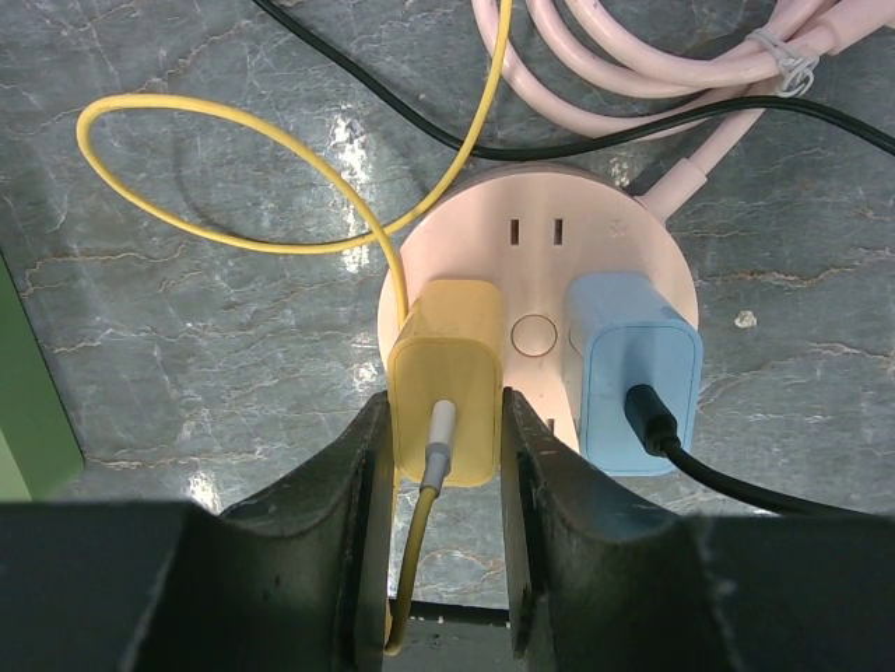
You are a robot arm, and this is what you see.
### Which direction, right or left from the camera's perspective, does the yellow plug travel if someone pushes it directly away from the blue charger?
left

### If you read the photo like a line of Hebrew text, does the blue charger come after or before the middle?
before

